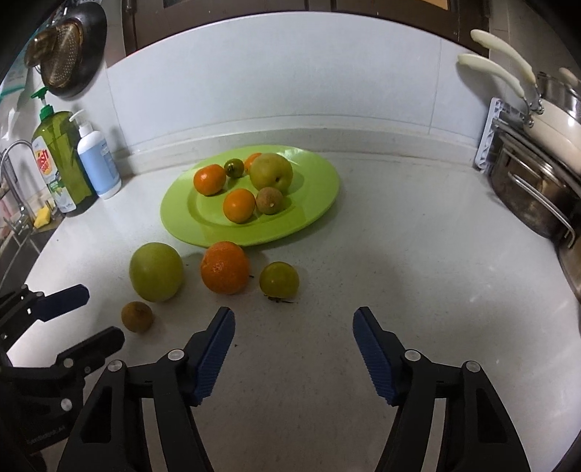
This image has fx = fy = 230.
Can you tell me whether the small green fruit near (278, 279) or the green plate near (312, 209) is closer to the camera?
The small green fruit.
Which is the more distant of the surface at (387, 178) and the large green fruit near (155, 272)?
The surface at (387, 178).
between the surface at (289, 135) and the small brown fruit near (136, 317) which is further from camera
The surface at (289, 135).
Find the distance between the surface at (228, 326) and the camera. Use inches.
4.1 inches.
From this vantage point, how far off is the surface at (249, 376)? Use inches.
5.1 inches.
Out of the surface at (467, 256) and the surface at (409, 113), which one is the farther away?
The surface at (409, 113).
